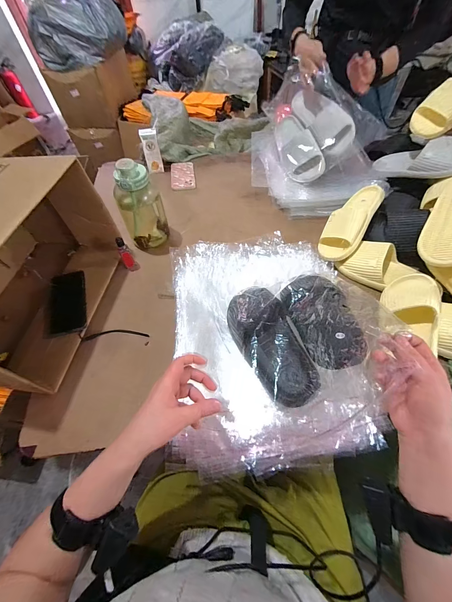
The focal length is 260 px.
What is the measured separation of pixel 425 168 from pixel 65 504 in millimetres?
1046

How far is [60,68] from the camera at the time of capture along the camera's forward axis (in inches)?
69.66

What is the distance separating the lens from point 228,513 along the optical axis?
0.525 metres

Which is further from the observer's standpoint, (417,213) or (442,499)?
(417,213)

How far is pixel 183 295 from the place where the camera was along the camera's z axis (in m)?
0.581

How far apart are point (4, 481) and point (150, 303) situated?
1.078 meters

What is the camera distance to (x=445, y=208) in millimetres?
597

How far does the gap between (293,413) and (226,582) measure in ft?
0.718

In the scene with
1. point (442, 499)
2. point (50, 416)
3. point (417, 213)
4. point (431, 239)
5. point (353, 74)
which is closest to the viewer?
point (442, 499)

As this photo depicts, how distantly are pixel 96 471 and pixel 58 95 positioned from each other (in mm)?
2538

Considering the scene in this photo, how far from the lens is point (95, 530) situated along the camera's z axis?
1.014ft

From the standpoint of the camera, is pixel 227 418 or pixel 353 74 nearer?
pixel 227 418

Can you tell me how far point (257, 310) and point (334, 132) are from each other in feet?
2.305

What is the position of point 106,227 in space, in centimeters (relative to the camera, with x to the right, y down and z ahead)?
(-31.2, -19.3, 67.8)

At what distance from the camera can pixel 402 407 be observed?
0.321 meters

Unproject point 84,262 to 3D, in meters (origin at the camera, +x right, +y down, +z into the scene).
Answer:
(-0.365, -0.100, 0.671)

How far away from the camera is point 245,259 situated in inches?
25.34

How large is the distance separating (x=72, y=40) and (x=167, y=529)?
8.607 ft

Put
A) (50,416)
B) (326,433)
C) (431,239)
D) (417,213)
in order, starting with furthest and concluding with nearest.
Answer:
(417,213), (431,239), (50,416), (326,433)

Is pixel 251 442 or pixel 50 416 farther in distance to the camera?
pixel 50 416

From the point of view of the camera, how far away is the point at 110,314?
61.7 centimetres

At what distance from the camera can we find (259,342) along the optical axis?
0.438m

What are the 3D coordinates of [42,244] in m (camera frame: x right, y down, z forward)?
(-0.557, -0.173, 0.789)
